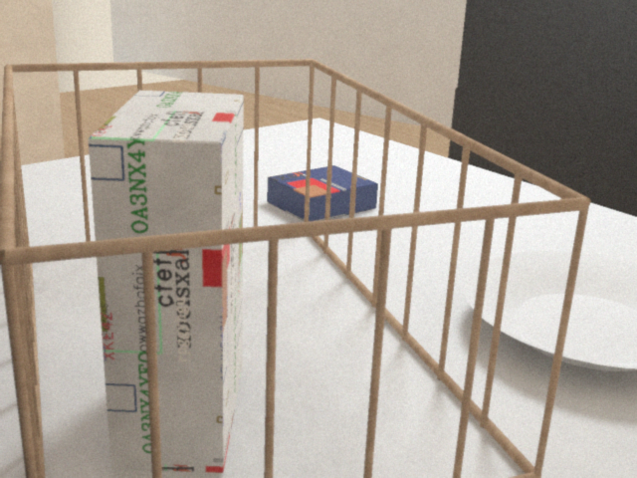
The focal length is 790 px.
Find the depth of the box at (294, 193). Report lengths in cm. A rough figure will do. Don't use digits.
Seventy-four centimetres

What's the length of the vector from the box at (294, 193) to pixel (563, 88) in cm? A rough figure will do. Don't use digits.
Sixty centimetres

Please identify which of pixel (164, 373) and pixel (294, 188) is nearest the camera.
Pixel (164, 373)

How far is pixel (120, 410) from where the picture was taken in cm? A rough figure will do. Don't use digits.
Thirty-eight centimetres

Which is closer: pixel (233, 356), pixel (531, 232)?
Pixel (233, 356)

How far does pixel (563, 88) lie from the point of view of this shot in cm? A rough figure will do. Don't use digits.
One hundred sixteen centimetres

